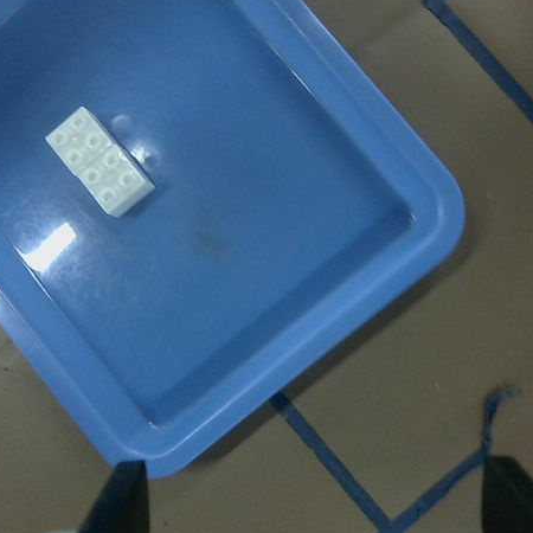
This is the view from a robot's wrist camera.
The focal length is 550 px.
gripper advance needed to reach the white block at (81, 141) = 7.7 in
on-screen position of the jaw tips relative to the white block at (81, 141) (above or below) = below
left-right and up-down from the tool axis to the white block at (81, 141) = left 5.1 in, up 4.7 in
